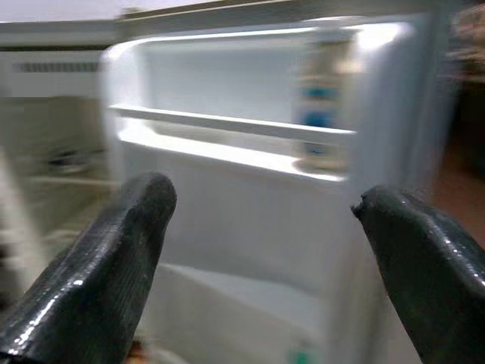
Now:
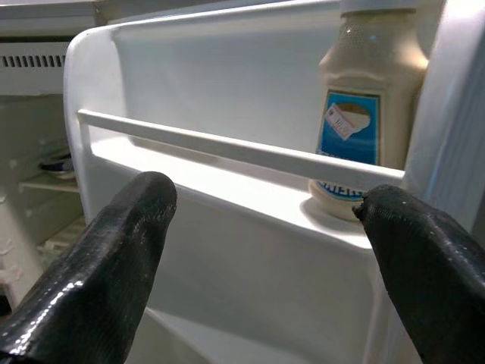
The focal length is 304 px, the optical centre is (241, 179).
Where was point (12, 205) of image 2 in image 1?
[23, 198]
